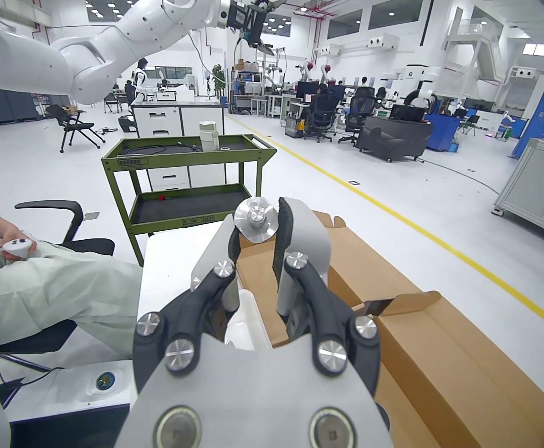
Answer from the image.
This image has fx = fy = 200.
Input: Of pixel (432,162) and pixel (316,57), which one is farther from the camera?
Output: pixel (316,57)
Input: Are the camera and pixel (335,24) separated by more than 3.9 metres?
Output: yes
Input: Measure the straight-line distance from pixel (316,57) to pixel (432,162). A rough figure will do.
Output: 5.1 metres
Input: How far is pixel (430,7) to pixel (355,217)? A rough figure will do.
Output: 6.5 metres
